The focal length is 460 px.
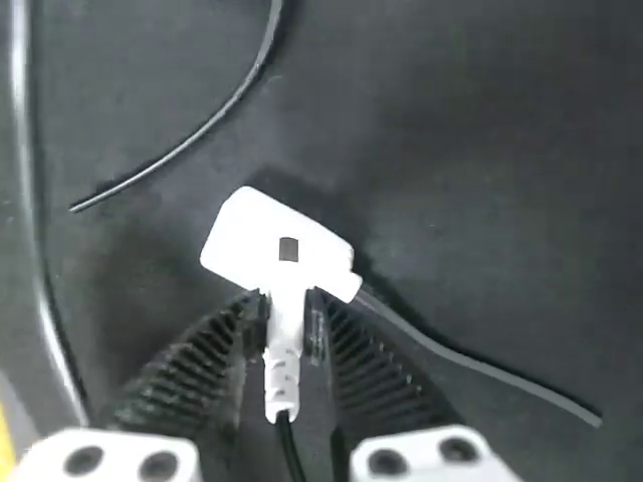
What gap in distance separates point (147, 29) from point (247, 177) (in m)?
0.06

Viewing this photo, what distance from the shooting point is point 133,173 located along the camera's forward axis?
6.66 inches

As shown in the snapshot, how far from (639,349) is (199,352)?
0.596ft

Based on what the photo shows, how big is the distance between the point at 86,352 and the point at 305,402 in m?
0.10

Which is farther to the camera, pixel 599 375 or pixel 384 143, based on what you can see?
pixel 599 375

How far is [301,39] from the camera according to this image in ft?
0.47

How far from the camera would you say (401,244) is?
0.577 feet

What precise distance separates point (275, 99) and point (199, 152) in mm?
34

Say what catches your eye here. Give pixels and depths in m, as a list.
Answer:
- black table (481, 151): 0.158 m
- white outlet block (271, 247): 0.155 m
- white two-prong plug (282, 302): 0.133 m

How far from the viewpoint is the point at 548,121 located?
150 millimetres

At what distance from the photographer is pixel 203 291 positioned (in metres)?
0.19

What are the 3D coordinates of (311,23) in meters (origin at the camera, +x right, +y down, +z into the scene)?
(-0.001, -0.066, 0.142)

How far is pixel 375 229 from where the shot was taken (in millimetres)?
174

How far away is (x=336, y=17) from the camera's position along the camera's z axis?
141 millimetres

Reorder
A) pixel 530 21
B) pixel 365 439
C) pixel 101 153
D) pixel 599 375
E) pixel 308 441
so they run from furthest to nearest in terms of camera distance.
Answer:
1. pixel 308 441
2. pixel 599 375
3. pixel 101 153
4. pixel 530 21
5. pixel 365 439

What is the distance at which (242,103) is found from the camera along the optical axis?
155mm

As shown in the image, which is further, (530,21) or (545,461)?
(545,461)

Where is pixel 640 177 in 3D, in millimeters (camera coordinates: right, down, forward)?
(111, -20, 156)
